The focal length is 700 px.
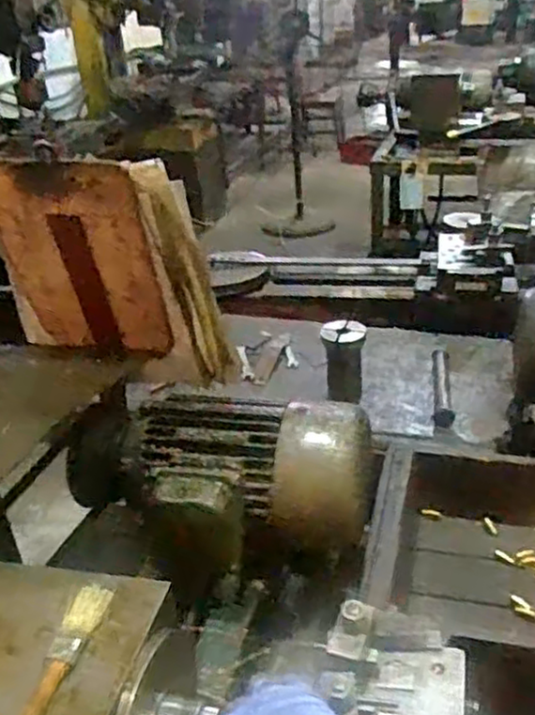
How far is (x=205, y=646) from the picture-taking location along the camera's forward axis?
2.397 ft

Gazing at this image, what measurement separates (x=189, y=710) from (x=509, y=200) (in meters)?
2.594

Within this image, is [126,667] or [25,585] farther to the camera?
[25,585]

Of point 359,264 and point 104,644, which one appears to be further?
point 359,264

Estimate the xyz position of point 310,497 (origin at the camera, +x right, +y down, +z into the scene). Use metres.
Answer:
(0.046, 0.149, 0.743)

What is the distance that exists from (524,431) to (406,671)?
48.7 centimetres

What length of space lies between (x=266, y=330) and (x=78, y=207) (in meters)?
0.509

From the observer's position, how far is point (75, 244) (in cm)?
89.0

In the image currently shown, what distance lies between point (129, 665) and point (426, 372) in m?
0.749

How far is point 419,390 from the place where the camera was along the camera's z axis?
3.543ft

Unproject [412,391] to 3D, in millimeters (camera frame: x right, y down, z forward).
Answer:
(224, 52, 1077)

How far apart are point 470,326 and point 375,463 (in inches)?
15.95

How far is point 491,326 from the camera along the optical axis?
49.07 inches

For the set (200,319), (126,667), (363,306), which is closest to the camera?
(126,667)

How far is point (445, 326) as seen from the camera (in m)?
1.231

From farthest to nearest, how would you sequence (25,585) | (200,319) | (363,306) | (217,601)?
1. (363,306)
2. (200,319)
3. (217,601)
4. (25,585)

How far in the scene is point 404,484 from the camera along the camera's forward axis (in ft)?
2.782

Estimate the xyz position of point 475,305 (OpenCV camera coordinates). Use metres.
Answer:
(0.357, -0.089, 1.198)

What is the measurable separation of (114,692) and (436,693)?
0.818 feet

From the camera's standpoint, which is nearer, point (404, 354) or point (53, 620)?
point (53, 620)

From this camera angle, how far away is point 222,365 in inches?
37.39

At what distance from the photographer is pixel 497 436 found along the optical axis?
0.956 m

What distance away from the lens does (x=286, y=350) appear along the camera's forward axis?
1.202 m
